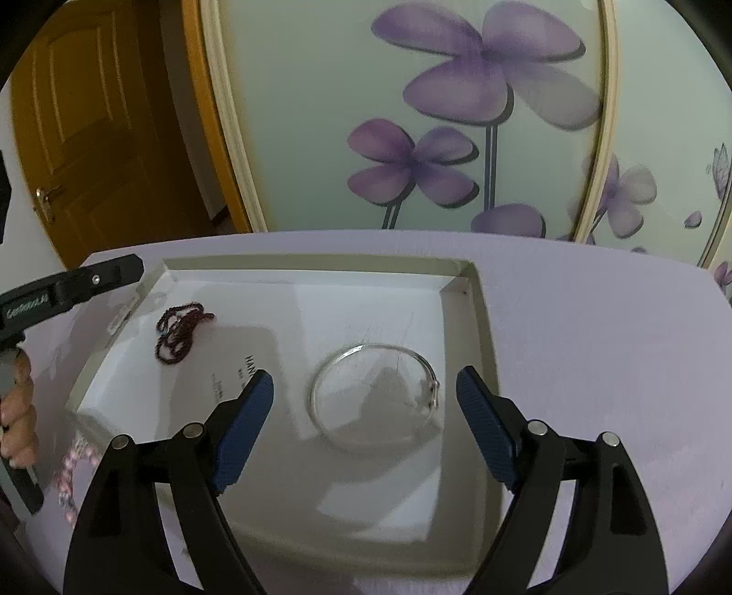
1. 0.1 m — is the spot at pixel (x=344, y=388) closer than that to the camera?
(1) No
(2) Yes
1
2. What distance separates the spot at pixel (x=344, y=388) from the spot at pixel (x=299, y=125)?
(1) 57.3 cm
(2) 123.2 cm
1
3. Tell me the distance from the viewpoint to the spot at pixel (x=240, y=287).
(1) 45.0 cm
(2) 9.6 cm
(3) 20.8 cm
3
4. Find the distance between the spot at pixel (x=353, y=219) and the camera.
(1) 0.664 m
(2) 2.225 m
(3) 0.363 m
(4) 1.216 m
1
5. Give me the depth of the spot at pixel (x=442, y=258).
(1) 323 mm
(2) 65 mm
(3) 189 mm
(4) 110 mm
3
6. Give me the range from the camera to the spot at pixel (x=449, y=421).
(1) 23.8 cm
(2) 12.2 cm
2
